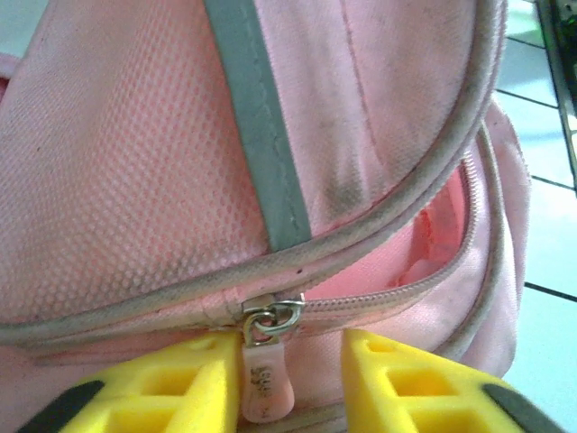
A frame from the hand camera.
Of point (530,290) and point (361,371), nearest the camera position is point (361,371).
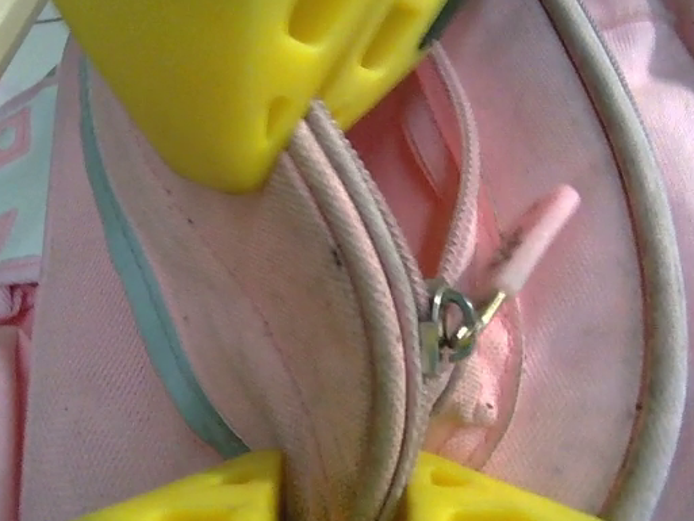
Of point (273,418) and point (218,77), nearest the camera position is point (218,77).
